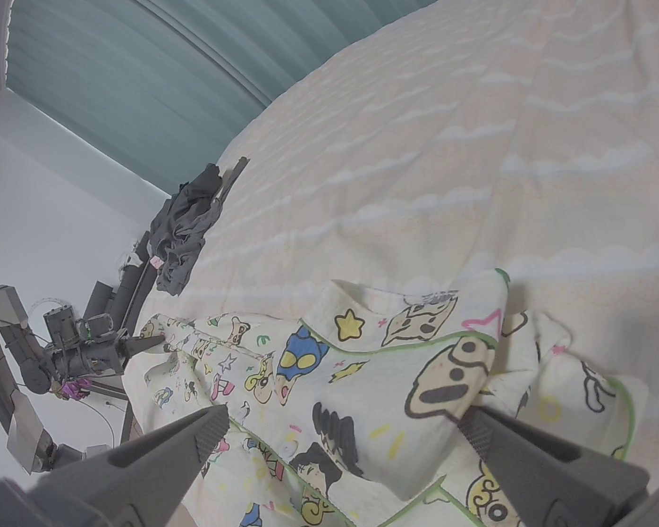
### Let me know the depth of point (424, 500). Round it. Tell me briefly.
Looks like 3 inches.

### Okay, point (440, 245) versus point (418, 116): which one's closer to the camera? Answer in a sentence.
Point (440, 245) is closer.

### Please compute the straight-line distance between point (418, 116) and point (206, 226). Round it. Tell me briefly.
24 inches or so.

### What is the depth separation between point (267, 479) and point (206, 226), the farther of the two? Round it. Tell me briefly.
Roughly 21 inches.

### which one is more distant point (382, 282) or point (559, 244)
Answer in a sentence.
I'd go with point (382, 282).

